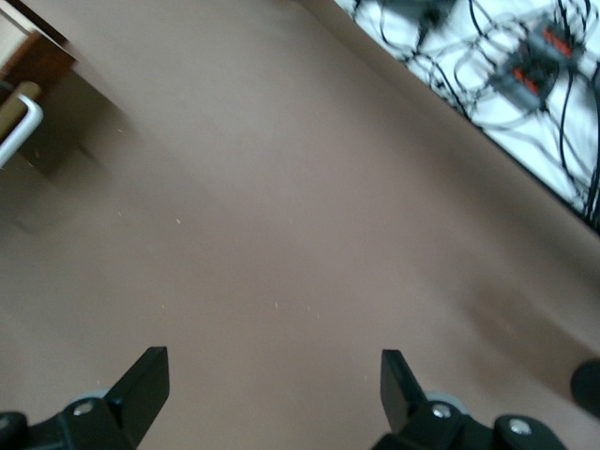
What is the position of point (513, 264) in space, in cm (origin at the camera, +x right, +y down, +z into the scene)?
(35.8, 6.5, 61.1)

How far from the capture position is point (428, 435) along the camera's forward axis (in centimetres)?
9.4

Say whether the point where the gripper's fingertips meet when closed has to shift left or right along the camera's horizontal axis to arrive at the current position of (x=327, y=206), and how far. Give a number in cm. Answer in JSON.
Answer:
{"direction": "right", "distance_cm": 5.4}

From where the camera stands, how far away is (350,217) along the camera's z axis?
2.027 feet

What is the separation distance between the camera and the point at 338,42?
0.627m

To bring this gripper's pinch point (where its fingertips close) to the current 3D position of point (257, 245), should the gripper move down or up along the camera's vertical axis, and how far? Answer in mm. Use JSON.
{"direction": "up", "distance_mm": 28}

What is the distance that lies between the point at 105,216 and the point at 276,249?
0.302 m

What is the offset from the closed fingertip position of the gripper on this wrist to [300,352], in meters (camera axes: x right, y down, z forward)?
(0.008, 0.152, 0.448)

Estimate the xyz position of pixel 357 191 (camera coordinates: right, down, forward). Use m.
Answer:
(0.094, -0.059, 0.619)

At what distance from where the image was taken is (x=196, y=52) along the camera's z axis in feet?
2.070

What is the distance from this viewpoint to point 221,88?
62.8cm

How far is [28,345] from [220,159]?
1.515 feet

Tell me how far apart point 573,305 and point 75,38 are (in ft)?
3.203

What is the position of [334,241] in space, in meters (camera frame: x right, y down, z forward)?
(0.054, 0.025, 0.617)

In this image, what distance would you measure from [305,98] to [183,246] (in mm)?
329

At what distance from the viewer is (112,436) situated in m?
0.092

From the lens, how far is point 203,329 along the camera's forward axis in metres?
0.616

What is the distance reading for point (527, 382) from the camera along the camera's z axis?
1.980 feet

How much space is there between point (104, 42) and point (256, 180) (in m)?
0.365

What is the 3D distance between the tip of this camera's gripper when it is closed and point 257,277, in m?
0.459

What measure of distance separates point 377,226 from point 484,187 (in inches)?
7.66

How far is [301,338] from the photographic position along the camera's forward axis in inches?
24.13
